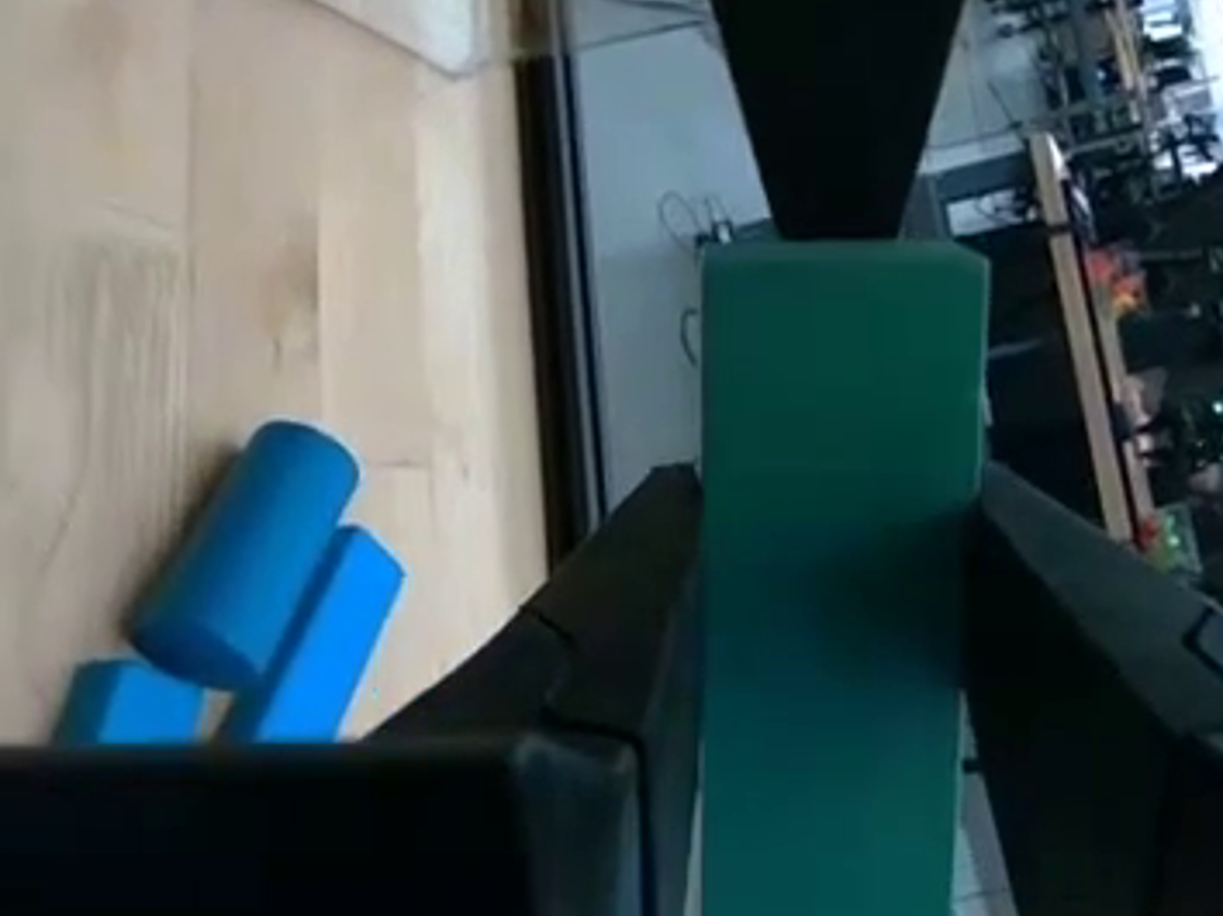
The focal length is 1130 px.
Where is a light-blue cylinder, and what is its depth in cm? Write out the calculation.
Pixel: (209, 627)
Edges: (184, 675), (308, 428)
Size in the image = sqrt((308 - 184)**2 + (675 - 428)**2) = 276 px
Actual size ~ 6.6 cm
Depth = focal length * actual size / size in the image = 1130 * 6.6 / 276 = 27.0 cm
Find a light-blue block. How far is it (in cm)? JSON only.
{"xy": [133, 706], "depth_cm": 24.1}
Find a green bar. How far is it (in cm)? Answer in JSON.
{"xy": [848, 326], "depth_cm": 9.5}
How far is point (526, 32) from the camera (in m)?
0.45
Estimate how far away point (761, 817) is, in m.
0.10
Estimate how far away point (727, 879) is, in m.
0.10
